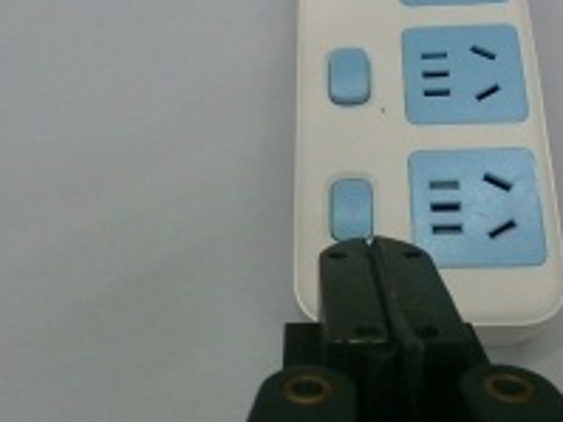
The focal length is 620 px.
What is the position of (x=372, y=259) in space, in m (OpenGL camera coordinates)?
(0.017, -0.009, -0.117)

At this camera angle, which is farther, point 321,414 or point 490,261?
point 490,261

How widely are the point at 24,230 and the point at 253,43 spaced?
0.103m

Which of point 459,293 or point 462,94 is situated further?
point 462,94

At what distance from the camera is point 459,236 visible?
0.520ft

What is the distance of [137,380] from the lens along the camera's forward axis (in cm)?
18.4

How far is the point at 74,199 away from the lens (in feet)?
0.696

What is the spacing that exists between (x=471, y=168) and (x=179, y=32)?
0.413ft

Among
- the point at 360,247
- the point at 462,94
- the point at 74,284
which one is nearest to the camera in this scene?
the point at 360,247

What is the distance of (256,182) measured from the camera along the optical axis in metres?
0.206

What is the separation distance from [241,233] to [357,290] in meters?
0.108

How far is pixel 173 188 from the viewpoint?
20.9cm

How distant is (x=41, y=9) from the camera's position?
248 mm

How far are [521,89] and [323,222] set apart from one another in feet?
0.226

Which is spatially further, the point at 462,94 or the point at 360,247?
the point at 462,94

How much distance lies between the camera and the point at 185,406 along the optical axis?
0.179 metres

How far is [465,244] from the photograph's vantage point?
157mm

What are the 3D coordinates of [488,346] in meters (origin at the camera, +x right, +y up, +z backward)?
(0.060, -0.040, -0.174)

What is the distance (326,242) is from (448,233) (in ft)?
0.107

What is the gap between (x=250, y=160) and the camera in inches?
8.27

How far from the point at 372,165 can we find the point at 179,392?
87 millimetres

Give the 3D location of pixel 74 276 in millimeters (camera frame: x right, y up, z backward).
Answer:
(-66, -21, -201)

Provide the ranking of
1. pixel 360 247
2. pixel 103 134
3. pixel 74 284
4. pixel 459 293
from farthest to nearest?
pixel 103 134, pixel 74 284, pixel 459 293, pixel 360 247
